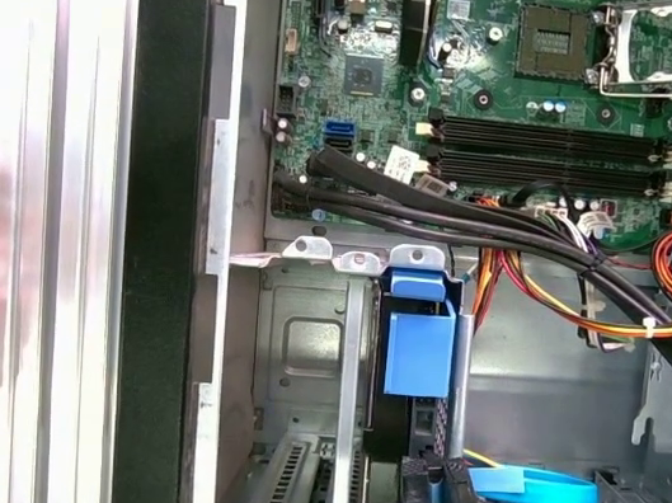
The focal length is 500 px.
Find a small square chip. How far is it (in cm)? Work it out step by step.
Position in the image: (554, 33)
Edge pixels: (519, 39), (588, 46)
Size in pixels = sqrt((588 - 519)^2 + (46 - 39)^2) = 69 px
True size: about 4.1 cm
Distance from the camera = focal length * true size / size in pixels = 500 * 4.1 / 69 = 29.7 cm
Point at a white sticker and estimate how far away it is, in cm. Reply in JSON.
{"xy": [402, 160], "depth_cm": 22.6}
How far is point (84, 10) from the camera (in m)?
0.29
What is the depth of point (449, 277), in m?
0.16
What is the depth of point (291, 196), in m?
0.28
